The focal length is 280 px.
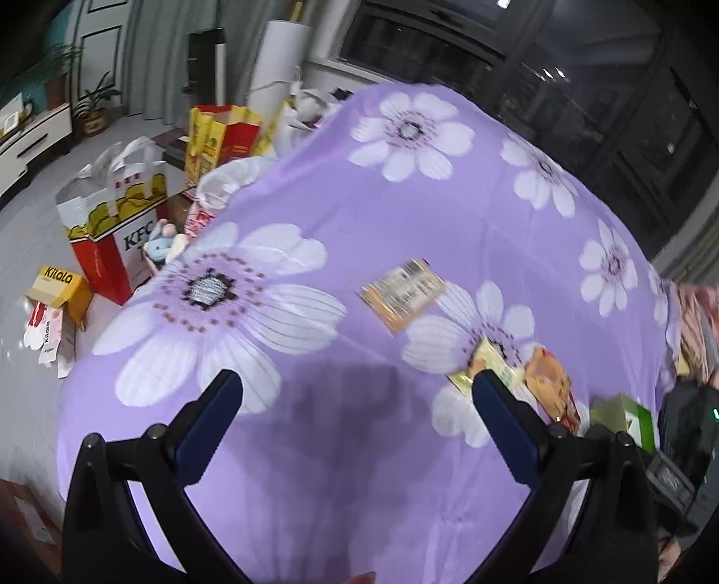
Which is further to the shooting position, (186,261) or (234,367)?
(186,261)

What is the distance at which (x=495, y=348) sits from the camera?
0.33 meters

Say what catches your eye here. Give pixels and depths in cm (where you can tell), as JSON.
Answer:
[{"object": "red-yellow carton", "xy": [223, 135], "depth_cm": 59.0}, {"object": "red-and-white KFC paper bag", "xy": [119, 234]}, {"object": "yellow Kilala carton", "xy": [61, 288]}]

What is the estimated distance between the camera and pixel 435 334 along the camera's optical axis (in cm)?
30.5

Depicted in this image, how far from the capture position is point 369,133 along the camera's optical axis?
0.50m

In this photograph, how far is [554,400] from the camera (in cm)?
27.4

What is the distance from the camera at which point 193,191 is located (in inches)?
21.76

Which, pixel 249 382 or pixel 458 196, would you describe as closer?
pixel 249 382

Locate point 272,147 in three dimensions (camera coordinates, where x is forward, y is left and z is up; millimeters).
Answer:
(545, 202, 336)

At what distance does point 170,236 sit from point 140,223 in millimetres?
100

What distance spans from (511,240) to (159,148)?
4.745 feet

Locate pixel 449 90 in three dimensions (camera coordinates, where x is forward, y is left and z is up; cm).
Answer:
(50.2, -21.1, 48.9)

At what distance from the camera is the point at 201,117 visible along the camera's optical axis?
558mm

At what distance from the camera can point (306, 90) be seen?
431mm

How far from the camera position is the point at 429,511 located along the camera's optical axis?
0.18 m

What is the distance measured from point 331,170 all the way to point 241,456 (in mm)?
442

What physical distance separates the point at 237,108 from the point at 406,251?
0.81m

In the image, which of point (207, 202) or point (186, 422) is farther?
point (207, 202)
